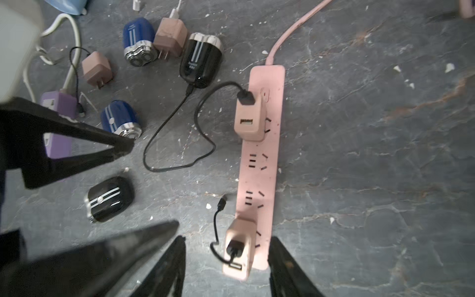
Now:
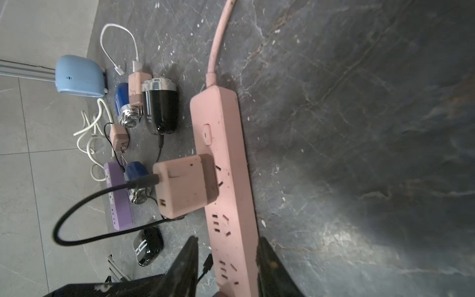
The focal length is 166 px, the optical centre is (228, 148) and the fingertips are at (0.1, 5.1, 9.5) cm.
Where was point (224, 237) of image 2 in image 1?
[259, 171]
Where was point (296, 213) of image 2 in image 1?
[308, 163]
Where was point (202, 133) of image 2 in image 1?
[261, 92]
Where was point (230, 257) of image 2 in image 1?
[261, 186]
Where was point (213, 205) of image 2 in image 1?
[254, 146]
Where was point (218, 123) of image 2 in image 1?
[278, 90]
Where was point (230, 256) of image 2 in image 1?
[260, 185]
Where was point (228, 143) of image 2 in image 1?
[282, 105]
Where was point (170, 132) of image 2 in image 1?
[200, 86]
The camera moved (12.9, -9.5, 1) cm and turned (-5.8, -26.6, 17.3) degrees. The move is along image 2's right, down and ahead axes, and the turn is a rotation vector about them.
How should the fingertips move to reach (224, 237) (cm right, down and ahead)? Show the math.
Match in image 1: (259, 171)
Lens distortion: small
With the camera's turn undone = (259, 171) rotated by (5.8, 26.6, -17.3) degrees = (357, 131)
Shift in x = 357 - 224 = 133 px
Pixels from centre = 357 - 228 = 129 px
Depth = (focal length * move right - pixels from centre * move ahead) / shift = (166 * 12.9 - 129 * 1) / 133 = (2141.4 - 129) / 133 = 2012.4 / 133 = 15.1 cm
Right of the camera: about -0.4 cm
Down from the camera: about 7.5 cm
From the fingertips = (right, down, depth) - fingertips = (-0.4, 7.5, 15.1) - (0.1, 5.1, 9.5) = (-0.5, 2.4, 5.6) cm
Is that point where the fingertips would close? no
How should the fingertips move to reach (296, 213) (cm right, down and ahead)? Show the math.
Match in image 1: (308, 163)
Lens distortion: small
With the camera's turn undone = (308, 163) rotated by (5.8, 26.6, -17.3) degrees = (441, 97)
Shift in x = 441 - 296 = 145 px
Pixels from centre = 441 - 228 = 213 px
Depth = (focal length * move right - pixels from centre * move ahead) / shift = (166 * 12.9 - 213 * 1) / 145 = (2141.4 - 213) / 145 = 1928.4 / 145 = 13.3 cm
Right of the camera: about 5.5 cm
Down from the camera: about 4.9 cm
From the fingertips = (right, down, depth) - fingertips = (5.5, 4.9, 13.3) - (0.1, 5.1, 9.5) = (5.4, -0.2, 3.8) cm
Is that point where the fingertips would close? no
